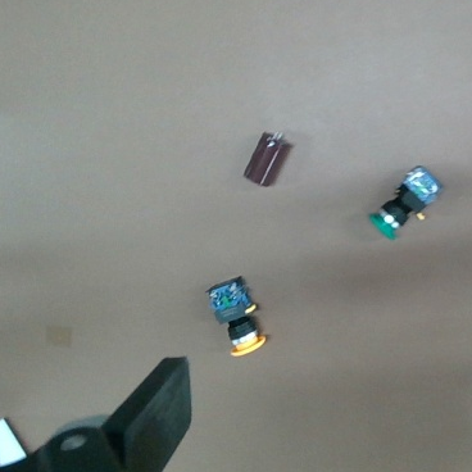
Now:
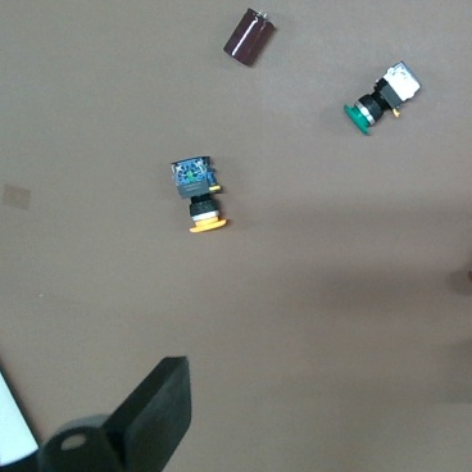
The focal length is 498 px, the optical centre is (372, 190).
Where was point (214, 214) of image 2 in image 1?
[253, 335]
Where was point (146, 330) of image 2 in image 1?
[198, 450]
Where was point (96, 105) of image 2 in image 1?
[126, 240]
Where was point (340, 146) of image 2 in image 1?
[368, 252]
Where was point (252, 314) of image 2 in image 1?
[300, 424]
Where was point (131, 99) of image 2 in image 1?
[159, 230]
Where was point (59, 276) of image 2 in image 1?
[108, 407]
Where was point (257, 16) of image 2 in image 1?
[272, 139]
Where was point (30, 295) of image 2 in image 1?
hidden
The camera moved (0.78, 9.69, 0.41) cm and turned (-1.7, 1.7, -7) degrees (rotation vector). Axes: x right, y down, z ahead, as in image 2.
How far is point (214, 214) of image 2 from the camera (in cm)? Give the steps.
In image 1: (253, 335)
Lens distortion: small
Corrected for the turn = (253, 335) rotated by (1.7, -1.7, 7) degrees = (222, 304)
Parallax in y = 304 − 214 = 90 px
Pixels from centre = 304 − 190 = 114 px
Depth = (focal length × move down − pixels from centre × move ahead) ÷ parallax = (498 × 9.69 − 114 × 0.41) ÷ 90 = (4825.62 − 46.74) ÷ 90 = 4778.88 ÷ 90 = 53.1 cm
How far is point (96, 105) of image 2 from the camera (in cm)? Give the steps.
In image 1: (126, 240)
Lens distortion: small
Corrected for the turn = (126, 240) rotated by (1.7, -1.7, 7) degrees = (104, 194)
Parallax in y = 194 − 105 = 89 px
Pixels from centre = 194 − 190 = 4 px
Depth = (focal length × move down − pixels from centre × move ahead) ÷ parallax = (498 × 9.69 − 4 × 0.41) ÷ 89 = (4825.62 − 1.64) ÷ 89 = 4823.98 ÷ 89 = 54.2 cm
